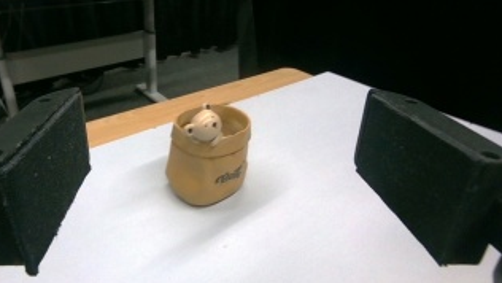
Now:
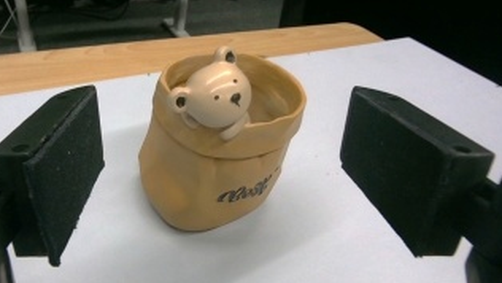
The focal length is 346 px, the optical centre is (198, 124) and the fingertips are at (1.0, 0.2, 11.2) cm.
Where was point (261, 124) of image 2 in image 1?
[229, 136]
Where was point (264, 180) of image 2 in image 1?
[238, 168]
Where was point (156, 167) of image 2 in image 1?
[178, 173]
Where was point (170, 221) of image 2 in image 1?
[192, 202]
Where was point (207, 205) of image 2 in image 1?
[210, 186]
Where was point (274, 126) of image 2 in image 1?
[236, 136]
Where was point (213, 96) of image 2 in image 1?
[204, 125]
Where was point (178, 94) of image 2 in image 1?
[188, 127]
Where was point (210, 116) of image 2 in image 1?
[204, 135]
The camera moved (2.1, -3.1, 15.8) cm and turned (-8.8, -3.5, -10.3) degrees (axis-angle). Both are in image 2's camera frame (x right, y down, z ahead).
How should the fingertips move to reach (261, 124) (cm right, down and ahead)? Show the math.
Match in image 1: (229, 136)
Lens distortion: small
With the camera's turn undone = (229, 136) rotated by (8.8, 3.5, 10.3) degrees = (253, 90)
Parallax in y = 90 - 124 = -34 px
Pixels from centre = 90 - 124 = -34 px
Depth = (focal length * move down - pixels from centre * move ahead) / parallax = (346 * (-3.1) - (-34) * 15.8) / (-34) = (-1072.6 - (-537.2)) / (-34) = -535.4 / (-34) = 15.7 cm
Right of the camera = (x - centre x) * depth / focal length = (261 - 198) * 15.7 / 346 = 2.9 cm
Down from the camera = (y - centre y) * depth / focal length = (124 - 124) * 15.7 / 346 = 0.0 cm
Offset = (right, down, depth) - fingertips = (2.9, 0.0, 15.7) - (1.0, 0.2, 11.2) = (1.9, -0.2, 4.5) cm
Between the fingers? no
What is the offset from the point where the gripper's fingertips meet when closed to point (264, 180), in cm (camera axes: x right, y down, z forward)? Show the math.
Match in image 1: (238, 168)
Lens distortion: small
With the camera's turn undone = (238, 168) rotated by (8.8, 3.5, 10.3) degrees = (255, 123)
Parallax in y = 123 - 180 = -57 px
Pixels from centre = 123 - 124 = -1 px
Depth = (focal length * move down - pixels from centre * move ahead) / parallax = (346 * (-3.1) - (-1) * 15.8) / (-57) = (-1072.6 - (-15.8)) / (-57) = -1056.8 / (-57) = 18.5 cm
Right of the camera = (x - centre x) * depth / focal length = (264 - 198) * 18.5 / 346 = 3.5 cm
Down from the camera = (y - centre y) * depth / focal length = (180 - 124) * 18.5 / 346 = 3.0 cm
Offset = (right, down, depth) - fingertips = (3.5, 3.0, 18.5) - (1.0, 0.2, 11.2) = (2.5, 2.8, 7.3) cm
Between the fingers? no
